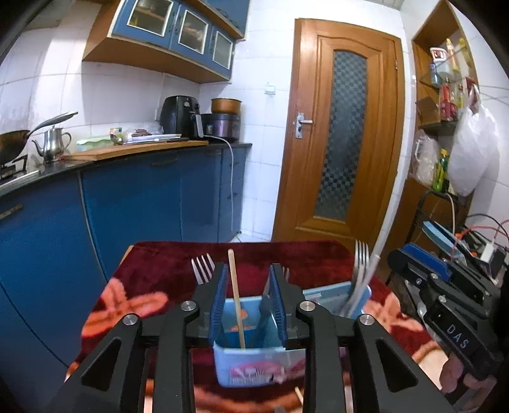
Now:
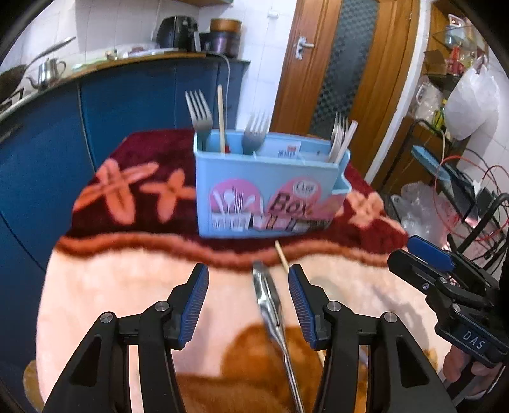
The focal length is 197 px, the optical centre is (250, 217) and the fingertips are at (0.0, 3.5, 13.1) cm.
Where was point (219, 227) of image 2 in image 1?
[239, 382]
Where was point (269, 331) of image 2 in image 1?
out of view
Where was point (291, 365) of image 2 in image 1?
out of view
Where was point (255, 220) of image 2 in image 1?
[276, 377]
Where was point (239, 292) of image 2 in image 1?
out of view
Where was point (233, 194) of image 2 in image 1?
[254, 369]
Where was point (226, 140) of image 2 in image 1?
[241, 307]
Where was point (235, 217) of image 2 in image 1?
[256, 377]
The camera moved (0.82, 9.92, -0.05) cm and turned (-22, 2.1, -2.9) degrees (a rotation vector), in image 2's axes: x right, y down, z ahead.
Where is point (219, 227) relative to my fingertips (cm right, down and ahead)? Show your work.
Same point in image 1: (239, 382)
Lens distortion: too large to triangulate
Depth by eye ≈ 22.0 cm
Right of the camera = (x - centre x) × depth / focal length = (219 - 250) × 22.0 / 197 = -3.5 cm
Down from the camera = (y - centre y) × depth / focal length = (227 - 217) × 22.0 / 197 = 1.1 cm
From the fingertips = (right, down, depth) - fingertips = (-3.5, 1.1, 22.0) - (0.0, 3.5, 13.1) = (-3.5, -2.4, 8.9) cm
Is that point where the fingertips would close? no
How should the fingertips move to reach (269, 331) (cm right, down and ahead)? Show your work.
Same point in image 1: out of view, so can't triangulate
Depth by eye ≈ 15.8 cm
Right of the camera ≈ 1.7 cm
Down from the camera ≈ 10.4 cm
From the fingertips = (right, down, depth) - fingertips = (1.7, 10.4, 15.8) - (0.0, 3.5, 13.1) = (1.7, 6.9, 2.7) cm
Is that point where the fingertips would close? no
